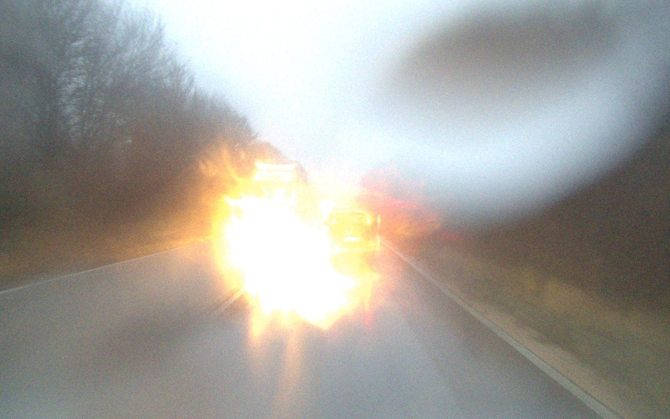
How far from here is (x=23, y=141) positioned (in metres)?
22.4

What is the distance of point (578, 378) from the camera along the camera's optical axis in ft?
21.7

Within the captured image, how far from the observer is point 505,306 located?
1127cm

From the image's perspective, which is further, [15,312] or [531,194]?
[531,194]

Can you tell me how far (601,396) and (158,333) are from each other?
5101 millimetres

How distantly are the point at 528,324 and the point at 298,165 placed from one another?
1330 inches

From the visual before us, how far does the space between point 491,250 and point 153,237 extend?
1616 centimetres

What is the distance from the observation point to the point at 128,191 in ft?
110

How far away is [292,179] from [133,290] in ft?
94.0

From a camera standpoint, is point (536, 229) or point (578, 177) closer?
point (578, 177)

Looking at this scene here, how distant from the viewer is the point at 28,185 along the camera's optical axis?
75.2 feet

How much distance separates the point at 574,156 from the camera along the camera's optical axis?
21.4m

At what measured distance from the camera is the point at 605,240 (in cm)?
1914

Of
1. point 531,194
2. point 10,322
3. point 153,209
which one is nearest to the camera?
point 10,322

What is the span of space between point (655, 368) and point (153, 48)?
33.3 m

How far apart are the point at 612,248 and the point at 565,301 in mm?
8614

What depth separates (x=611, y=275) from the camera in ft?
68.4

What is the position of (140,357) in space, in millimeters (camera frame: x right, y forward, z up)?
(-2010, 7465, -1459)

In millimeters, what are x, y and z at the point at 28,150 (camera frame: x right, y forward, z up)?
(-9718, 22949, 1788)

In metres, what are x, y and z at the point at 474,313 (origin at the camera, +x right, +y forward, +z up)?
(2.07, 10.57, -1.47)

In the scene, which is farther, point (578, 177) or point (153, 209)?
point (153, 209)

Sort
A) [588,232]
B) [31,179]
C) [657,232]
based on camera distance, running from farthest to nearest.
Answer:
[31,179] → [588,232] → [657,232]

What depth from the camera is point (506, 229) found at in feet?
104
